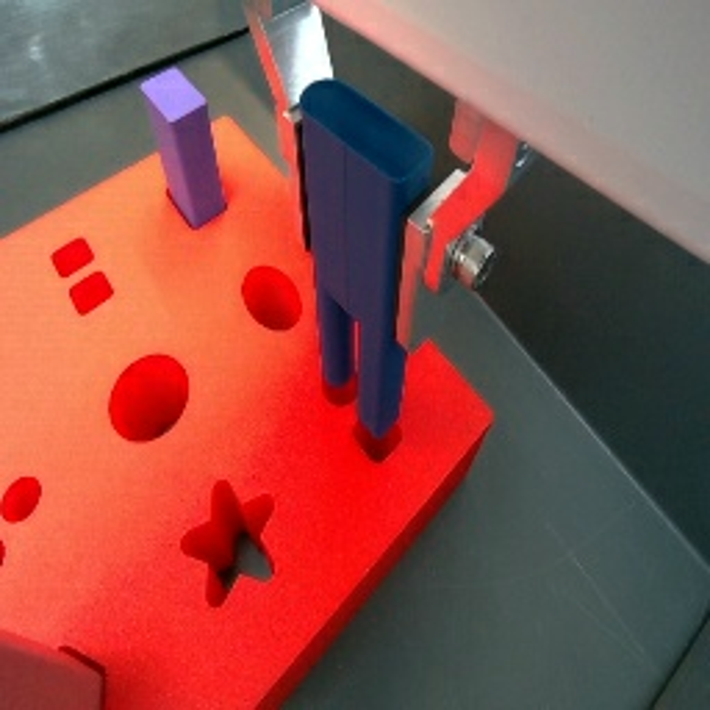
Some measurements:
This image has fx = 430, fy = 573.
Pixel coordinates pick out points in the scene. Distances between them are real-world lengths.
[request] Distance, point column 500, row 686 to point column 500, row 239?
[reply] 18.7 cm
[request] Distance, point column 628, row 489 to point column 320, row 317?
[reply] 19.2 cm
[request] does point column 500, row 686 exceed 14 cm in distance from the camera
(yes/no)
[reply] yes
[request] how much behind point column 492, row 658 is point column 628, row 489
[reply] 3.8 cm
[request] Are the camera and point column 320, row 317 separated by more than 40 cm? (yes/no)
[reply] no
[request] Depth of point column 500, row 239 from the viewer?
[reply] 27.3 cm
